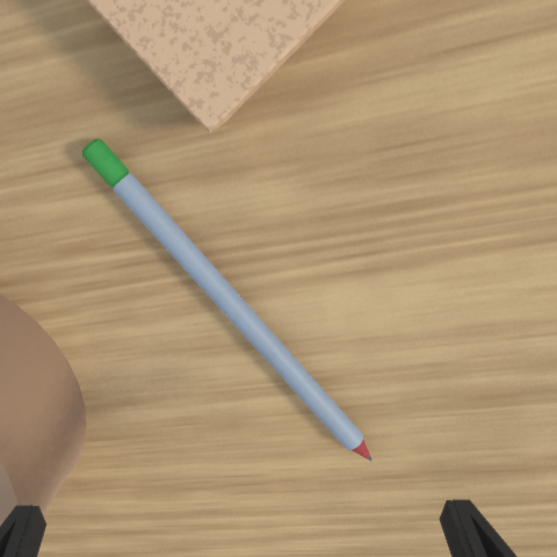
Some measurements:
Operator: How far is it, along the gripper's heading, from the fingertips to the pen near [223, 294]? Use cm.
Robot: 6.6
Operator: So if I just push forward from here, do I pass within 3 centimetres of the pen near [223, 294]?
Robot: yes
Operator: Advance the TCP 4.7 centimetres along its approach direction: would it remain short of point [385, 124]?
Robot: yes
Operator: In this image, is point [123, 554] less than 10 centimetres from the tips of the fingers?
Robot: no
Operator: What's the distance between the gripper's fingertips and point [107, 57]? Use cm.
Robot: 12.7
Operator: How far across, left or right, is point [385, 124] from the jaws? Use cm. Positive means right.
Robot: 4.0
